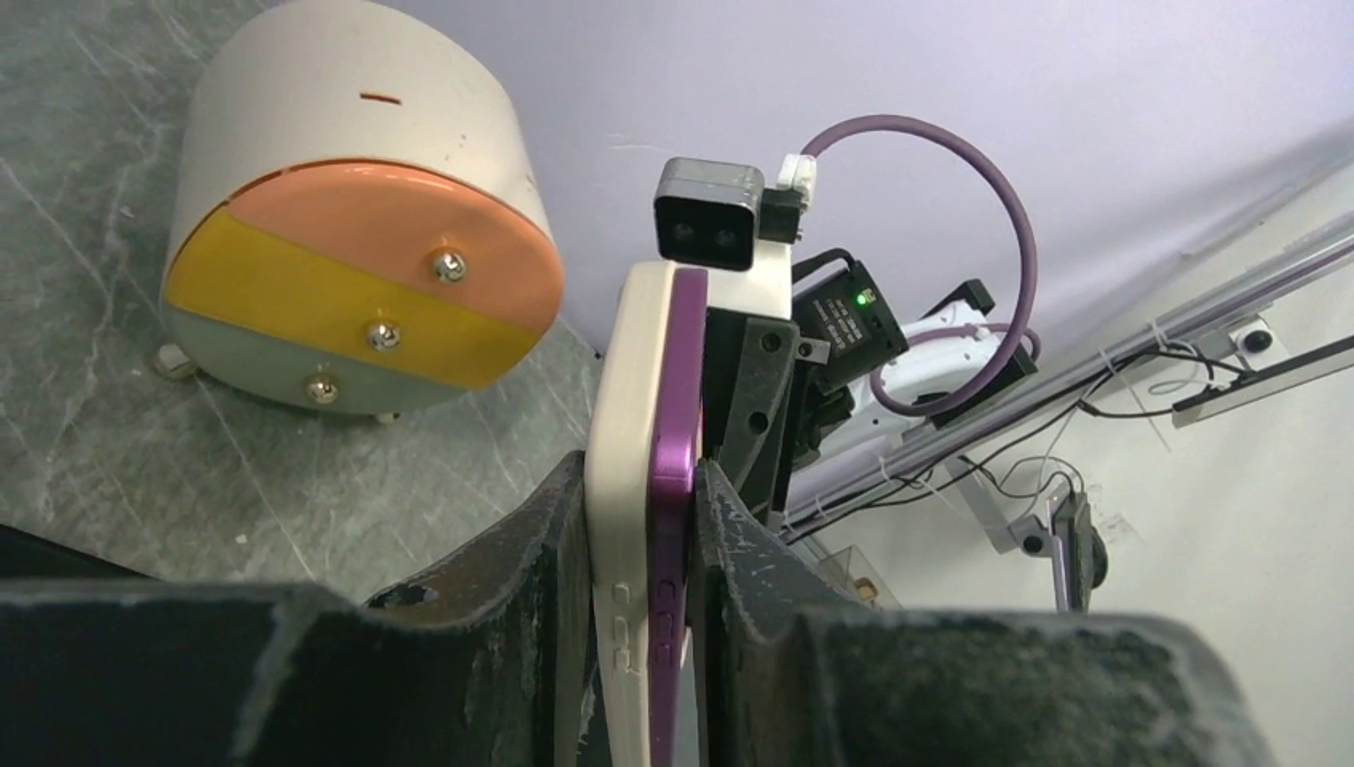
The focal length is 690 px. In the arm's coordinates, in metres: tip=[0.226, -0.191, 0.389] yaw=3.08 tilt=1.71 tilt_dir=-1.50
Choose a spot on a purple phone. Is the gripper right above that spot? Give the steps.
Purple phone: pixel (684, 347)
Going straight down, the gripper lands at: (647, 468)
Gap right in the image ≈ -0.007 m (as if seen from straight overhead; perspective puts the point's pixel right of the landing spot)
Gap up in the image ≈ 0.019 m
Image right, in the arm's axes = (cos(yaw), sin(yaw)) = (cos(3.08), sin(3.08)) = (-0.998, 0.062)
Image up, in the arm's axes = (-sin(yaw), cos(yaw)) = (-0.062, -0.998)
Move = gap right × image right + gap up × image up = -0.007 × (-0.998, 0.062) + 0.019 × (-0.062, -0.998) = (0.006, -0.019) m
New position = tip + move = (0.226, -0.191) + (0.006, -0.019) = (0.232, -0.210) m
Distance to move = √(0.006² + (-0.019)²) = 0.01992 m
Lined up (within 0.02 m)? 0.01992 < 0.02, so yes
